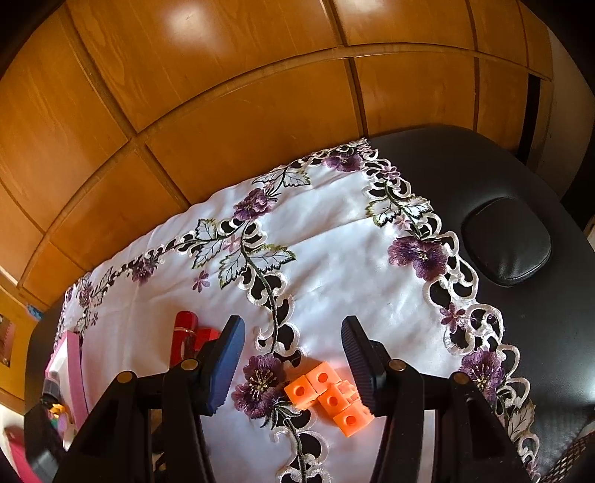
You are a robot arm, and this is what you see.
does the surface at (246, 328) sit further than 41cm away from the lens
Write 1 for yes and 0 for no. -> 0
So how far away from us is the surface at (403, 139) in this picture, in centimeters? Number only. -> 31.7
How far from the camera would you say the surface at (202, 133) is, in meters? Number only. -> 0.324
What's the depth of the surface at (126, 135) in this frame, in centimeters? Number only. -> 27.2
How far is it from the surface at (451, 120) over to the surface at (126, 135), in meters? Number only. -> 0.701
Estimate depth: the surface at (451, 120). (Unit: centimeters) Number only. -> 38.4
